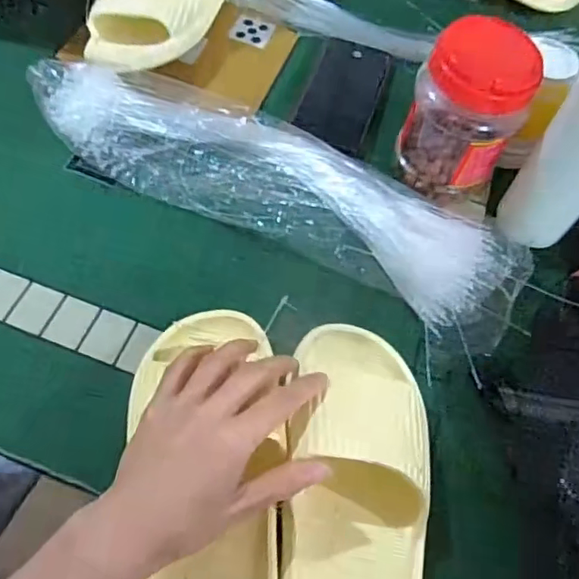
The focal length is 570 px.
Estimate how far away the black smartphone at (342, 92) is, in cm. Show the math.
Edges: (367, 48), (326, 142)
Physical span across the view ≈ 10.5 cm
Apparent span = √((367 - 326)² + (142 - 48)²) = 103 px
Distance from the camera = focal length · physical span / apparent span = 570 · 10.5 / 103 = 58.1 cm
